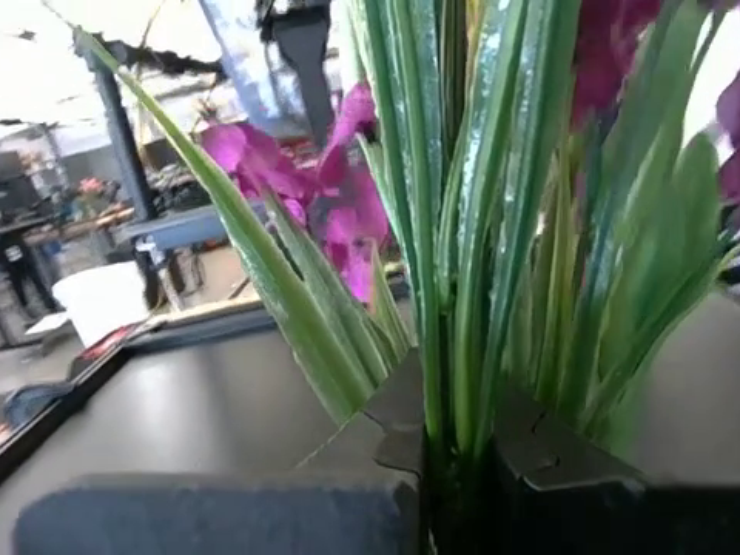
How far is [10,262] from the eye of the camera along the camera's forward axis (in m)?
3.856

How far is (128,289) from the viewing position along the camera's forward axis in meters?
3.020

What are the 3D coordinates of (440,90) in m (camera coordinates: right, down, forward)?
(0.011, -0.028, 0.075)

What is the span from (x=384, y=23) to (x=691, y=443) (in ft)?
1.110

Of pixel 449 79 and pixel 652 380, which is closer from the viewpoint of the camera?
pixel 449 79

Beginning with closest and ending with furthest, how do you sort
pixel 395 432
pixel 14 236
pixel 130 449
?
pixel 395 432, pixel 130 449, pixel 14 236

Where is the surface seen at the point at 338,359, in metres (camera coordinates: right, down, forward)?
(-0.007, 0.018, 0.106)

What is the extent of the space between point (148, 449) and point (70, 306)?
2.948 metres

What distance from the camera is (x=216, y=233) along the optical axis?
106.6cm

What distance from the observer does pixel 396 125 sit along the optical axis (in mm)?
78

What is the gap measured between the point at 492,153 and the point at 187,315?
2.661 ft

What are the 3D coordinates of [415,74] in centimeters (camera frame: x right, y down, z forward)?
(0.7, -3.0, 7.4)

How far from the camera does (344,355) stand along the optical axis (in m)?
0.107

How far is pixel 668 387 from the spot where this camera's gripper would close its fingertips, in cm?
33.5

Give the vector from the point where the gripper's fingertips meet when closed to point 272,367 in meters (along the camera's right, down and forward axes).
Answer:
(-0.128, 0.084, 0.472)

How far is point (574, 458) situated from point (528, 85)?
51 millimetres

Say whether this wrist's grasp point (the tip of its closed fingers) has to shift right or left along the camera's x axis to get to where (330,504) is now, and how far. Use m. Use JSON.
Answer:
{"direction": "left", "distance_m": 0.018}

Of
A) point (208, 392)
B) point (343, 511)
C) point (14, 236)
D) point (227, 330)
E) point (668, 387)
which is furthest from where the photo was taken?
point (14, 236)

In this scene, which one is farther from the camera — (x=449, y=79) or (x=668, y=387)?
(x=668, y=387)

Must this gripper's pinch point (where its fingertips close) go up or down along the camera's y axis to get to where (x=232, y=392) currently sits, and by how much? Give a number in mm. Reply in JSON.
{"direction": "down", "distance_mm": 104}

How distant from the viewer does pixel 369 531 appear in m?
0.035

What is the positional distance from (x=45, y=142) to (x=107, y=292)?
2087mm

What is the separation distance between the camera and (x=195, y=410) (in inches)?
20.55

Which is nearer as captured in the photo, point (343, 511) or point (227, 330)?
point (343, 511)

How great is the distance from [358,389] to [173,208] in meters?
1.174

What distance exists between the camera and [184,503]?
35 mm

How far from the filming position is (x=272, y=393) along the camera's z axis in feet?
1.696
